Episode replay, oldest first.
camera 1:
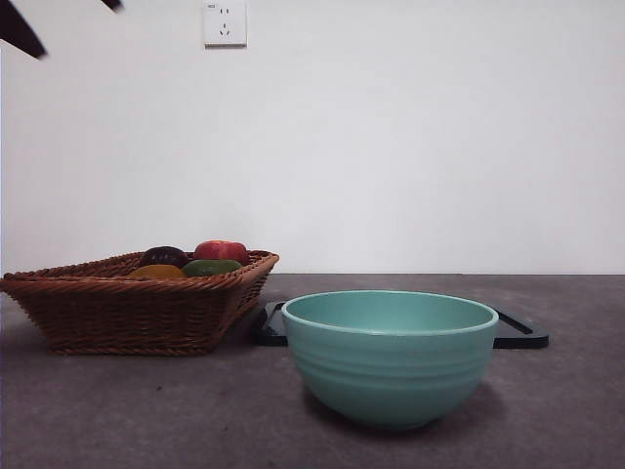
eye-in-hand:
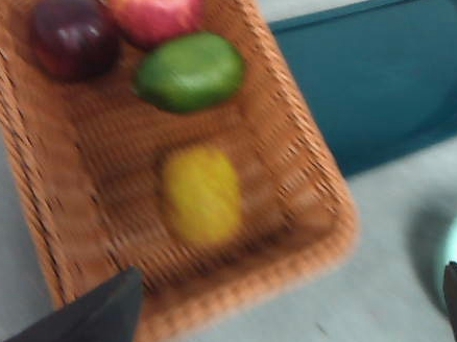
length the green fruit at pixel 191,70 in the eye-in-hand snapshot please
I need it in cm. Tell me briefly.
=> Around 8.1 centimetres long.
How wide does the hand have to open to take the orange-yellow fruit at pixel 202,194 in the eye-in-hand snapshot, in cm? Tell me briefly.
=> Around 5.3 centimetres across.
